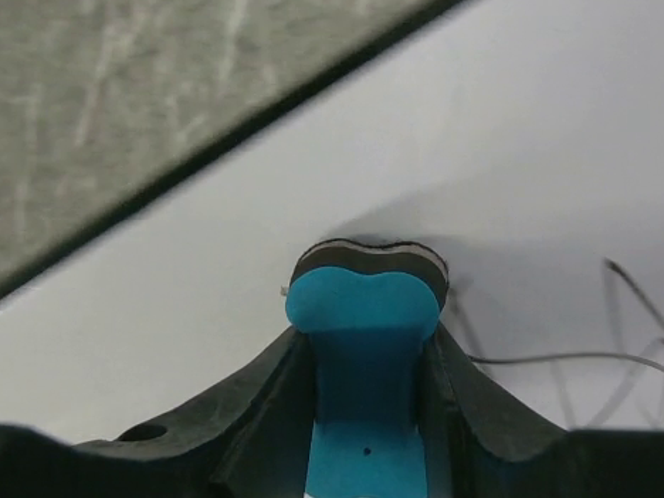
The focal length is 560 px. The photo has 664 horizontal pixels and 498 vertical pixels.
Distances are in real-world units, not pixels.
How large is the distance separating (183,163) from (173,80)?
49 millimetres

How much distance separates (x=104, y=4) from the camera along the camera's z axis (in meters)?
0.351

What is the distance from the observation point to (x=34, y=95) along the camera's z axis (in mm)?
397

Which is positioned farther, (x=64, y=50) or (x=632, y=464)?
(x=64, y=50)

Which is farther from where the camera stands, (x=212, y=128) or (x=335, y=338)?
(x=212, y=128)

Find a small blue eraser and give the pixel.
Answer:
(361,407)

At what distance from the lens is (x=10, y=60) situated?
399 millimetres

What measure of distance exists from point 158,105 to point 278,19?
0.098 m

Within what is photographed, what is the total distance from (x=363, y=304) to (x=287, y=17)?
223mm

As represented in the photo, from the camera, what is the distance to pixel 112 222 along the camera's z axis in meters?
0.392

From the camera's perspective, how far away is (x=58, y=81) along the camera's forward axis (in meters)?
0.383

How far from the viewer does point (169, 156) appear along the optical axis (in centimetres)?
35.6

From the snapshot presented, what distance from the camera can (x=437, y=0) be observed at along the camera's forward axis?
260 millimetres

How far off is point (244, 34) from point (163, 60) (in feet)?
0.193

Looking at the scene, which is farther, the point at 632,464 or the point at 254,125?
the point at 254,125

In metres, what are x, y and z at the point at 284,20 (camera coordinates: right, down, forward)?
(-0.024, -0.120, 0.299)

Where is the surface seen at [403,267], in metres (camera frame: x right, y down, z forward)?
(0.016, 0.004, 0.126)

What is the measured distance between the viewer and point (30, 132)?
407 mm
